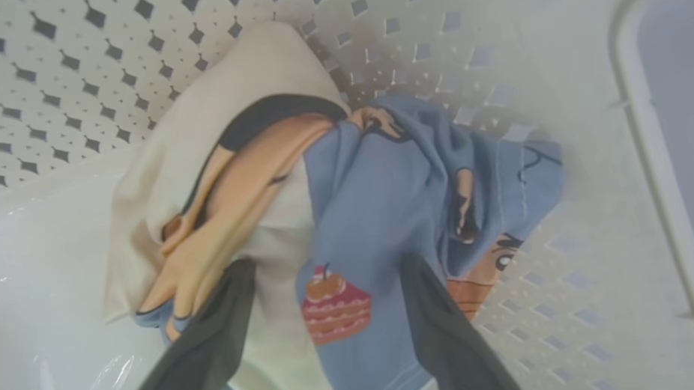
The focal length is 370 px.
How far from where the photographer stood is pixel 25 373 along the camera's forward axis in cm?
20.4

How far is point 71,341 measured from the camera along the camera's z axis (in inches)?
8.35

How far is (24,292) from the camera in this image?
201 mm

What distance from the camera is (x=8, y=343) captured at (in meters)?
0.201

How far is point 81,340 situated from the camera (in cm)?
21.4

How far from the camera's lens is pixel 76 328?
213mm
